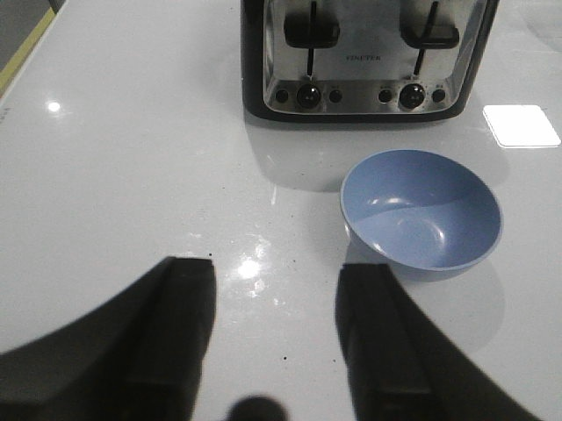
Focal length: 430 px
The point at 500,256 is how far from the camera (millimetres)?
400 mm
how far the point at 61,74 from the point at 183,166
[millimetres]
259 mm
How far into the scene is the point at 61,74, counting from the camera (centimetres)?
59.2 cm
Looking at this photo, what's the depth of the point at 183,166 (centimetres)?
47.6 cm
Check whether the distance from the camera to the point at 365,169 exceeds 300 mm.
Yep
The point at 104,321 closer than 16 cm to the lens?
Yep
